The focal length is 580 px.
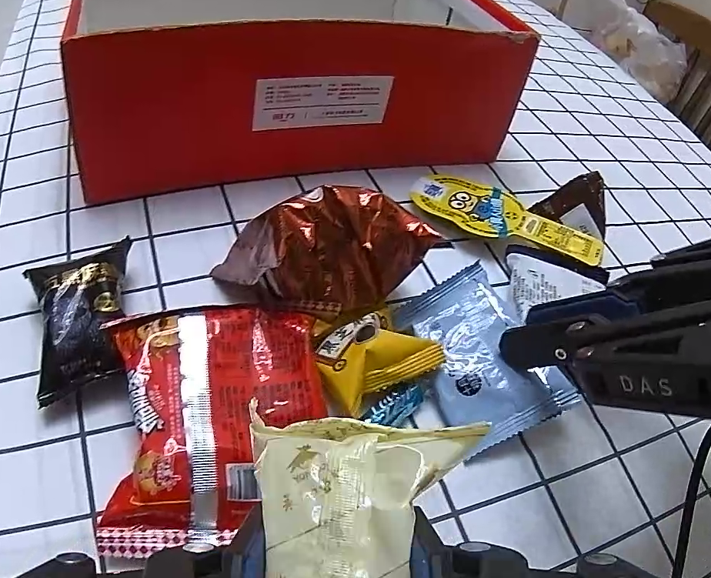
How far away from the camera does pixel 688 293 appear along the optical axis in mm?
215

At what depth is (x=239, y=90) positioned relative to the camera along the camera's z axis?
298 millimetres

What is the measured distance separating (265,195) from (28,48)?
352 mm

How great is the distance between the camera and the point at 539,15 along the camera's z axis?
727mm

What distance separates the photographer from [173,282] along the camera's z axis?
288 mm

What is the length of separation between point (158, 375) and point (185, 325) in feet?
0.080

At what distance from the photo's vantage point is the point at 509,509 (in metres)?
0.229

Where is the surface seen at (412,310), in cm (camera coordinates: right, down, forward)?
(2.7, 1.0, 27.4)

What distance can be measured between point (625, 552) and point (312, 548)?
0.178 meters

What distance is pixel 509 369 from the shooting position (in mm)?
254

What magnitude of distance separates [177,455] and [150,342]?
0.155 feet

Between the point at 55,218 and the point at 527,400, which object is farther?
the point at 55,218

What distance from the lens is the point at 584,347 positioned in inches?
7.27

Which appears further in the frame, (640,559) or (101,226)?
(101,226)

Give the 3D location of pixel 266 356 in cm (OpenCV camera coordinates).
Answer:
(-3.5, 2.6, 22.4)

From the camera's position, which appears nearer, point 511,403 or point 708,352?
point 708,352

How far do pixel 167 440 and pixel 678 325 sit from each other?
18.1 cm

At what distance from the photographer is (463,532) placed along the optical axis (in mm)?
219

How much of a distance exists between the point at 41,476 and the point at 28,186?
0.208 metres

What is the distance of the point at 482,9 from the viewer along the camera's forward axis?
14.80 inches

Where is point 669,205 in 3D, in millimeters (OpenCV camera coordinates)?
(262, -79, 431)

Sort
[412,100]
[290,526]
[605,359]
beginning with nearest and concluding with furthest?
[290,526], [605,359], [412,100]

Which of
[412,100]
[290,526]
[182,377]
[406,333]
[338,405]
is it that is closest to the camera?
[290,526]
